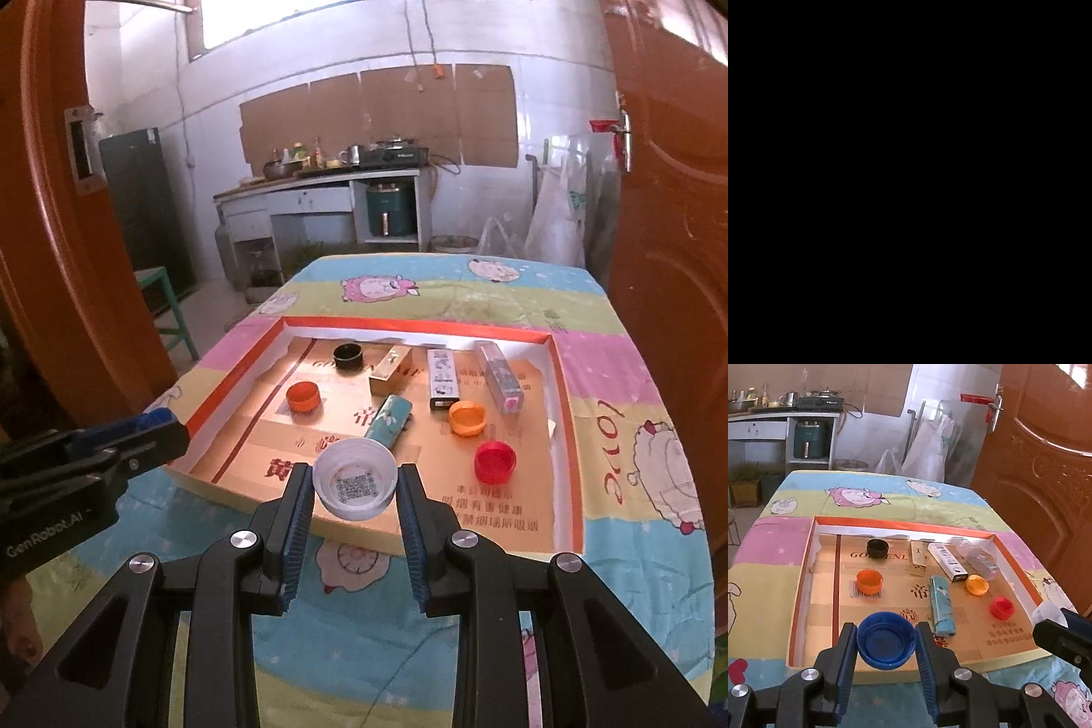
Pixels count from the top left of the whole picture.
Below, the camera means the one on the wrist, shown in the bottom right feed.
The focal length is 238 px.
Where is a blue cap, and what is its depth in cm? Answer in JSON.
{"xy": [886, 640], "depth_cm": 11.8}
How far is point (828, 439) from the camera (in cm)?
147.7
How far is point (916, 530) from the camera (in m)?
0.358
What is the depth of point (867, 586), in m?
0.257
